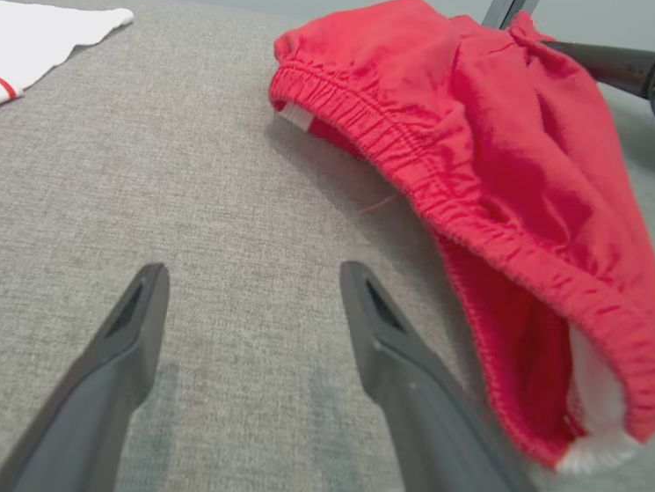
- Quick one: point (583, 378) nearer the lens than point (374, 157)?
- Yes.
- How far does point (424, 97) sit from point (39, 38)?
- 8.8 inches.
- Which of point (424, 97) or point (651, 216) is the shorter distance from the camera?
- Point (424, 97).
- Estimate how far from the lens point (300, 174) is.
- 7.6 inches.
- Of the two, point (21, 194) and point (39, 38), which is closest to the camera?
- Point (21, 194).
